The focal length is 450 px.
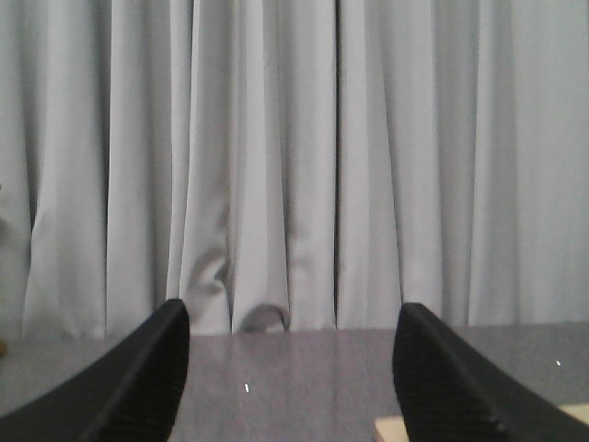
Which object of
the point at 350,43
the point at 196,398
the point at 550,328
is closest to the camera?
the point at 196,398

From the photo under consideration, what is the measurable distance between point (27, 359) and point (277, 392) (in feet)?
1.212

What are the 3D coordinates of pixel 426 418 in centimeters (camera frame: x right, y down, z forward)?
(2.7, 4.5, 9.5)

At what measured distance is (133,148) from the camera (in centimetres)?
71.6

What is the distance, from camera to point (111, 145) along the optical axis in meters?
0.710

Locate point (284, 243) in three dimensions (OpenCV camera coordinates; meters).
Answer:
(-0.017, 0.070, 0.770)

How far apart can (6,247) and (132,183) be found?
21.4 centimetres

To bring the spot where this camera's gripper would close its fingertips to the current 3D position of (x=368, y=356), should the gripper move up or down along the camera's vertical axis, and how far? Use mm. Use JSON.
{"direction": "down", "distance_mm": 194}

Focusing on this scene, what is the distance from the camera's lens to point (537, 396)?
77mm

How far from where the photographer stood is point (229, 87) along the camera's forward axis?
761 mm

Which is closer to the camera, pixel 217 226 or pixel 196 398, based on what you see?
pixel 196 398

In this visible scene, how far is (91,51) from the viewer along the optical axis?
69.1cm

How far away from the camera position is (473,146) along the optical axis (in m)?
0.794

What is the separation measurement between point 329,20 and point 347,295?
45.5cm

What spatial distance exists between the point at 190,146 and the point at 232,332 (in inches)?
12.44

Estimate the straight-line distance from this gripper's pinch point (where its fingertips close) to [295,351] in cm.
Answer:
60.3

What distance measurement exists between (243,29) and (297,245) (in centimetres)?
37.1

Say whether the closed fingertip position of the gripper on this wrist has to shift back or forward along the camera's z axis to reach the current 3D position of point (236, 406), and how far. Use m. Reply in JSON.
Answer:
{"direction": "forward", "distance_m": 0.418}

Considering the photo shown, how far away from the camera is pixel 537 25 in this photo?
0.816m

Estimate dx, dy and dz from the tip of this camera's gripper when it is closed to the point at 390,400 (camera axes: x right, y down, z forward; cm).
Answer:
(11.5, 20.5, 43.4)

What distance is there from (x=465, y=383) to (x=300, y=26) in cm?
76.0

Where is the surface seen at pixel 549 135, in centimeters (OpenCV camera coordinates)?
(45.7, -12.0, 82.1)

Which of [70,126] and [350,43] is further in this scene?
[350,43]

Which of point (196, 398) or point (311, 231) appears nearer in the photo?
point (196, 398)

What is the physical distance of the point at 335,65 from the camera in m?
0.737

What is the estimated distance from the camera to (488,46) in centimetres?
76.7

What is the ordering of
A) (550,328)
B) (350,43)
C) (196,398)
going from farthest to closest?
(550,328) → (350,43) → (196,398)
